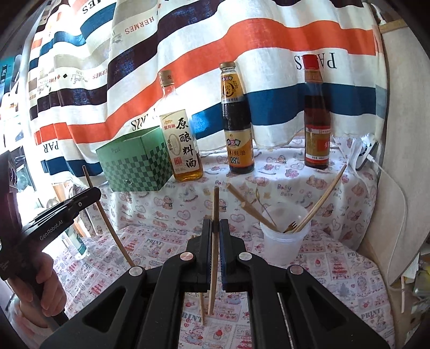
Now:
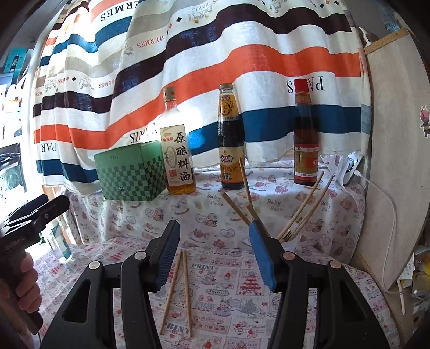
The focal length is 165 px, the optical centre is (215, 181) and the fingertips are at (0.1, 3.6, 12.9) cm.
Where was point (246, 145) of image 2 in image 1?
[253, 128]
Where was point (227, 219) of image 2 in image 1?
[236, 205]
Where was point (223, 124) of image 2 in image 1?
[227, 106]
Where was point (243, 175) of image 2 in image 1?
[251, 159]
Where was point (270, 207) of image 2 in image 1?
[280, 192]
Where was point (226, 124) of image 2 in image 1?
[231, 106]
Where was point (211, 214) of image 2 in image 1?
[220, 199]
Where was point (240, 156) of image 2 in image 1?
[247, 139]
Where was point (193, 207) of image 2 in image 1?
[201, 193]
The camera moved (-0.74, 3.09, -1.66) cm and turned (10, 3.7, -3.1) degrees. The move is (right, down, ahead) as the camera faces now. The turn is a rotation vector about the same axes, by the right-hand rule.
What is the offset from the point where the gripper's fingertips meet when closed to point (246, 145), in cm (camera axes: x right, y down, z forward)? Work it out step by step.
In image 1: (253, 128)
Lens distortion: too large to triangulate
Depth ≈ 34.5 cm
Right of the camera ≈ 6.7 cm
Down from the camera ≈ -7.6 cm
Offset = (right, down, depth) - fingertips = (6.7, -7.6, 34.5) - (0.1, 3.6, 12.9) = (6.6, -11.2, 21.6) cm
Between the fingers? no
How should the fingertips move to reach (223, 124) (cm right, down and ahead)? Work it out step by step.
In image 1: (227, 106)
Lens distortion: too large to triangulate
Depth ≈ 34.4 cm
Right of the camera ≈ 1.9 cm
Down from the camera ≈ -12.4 cm
Offset = (right, down, depth) - fingertips = (1.9, -12.4, 34.4) - (0.1, 3.6, 12.9) = (1.8, -16.0, 21.5) cm
Between the fingers? no
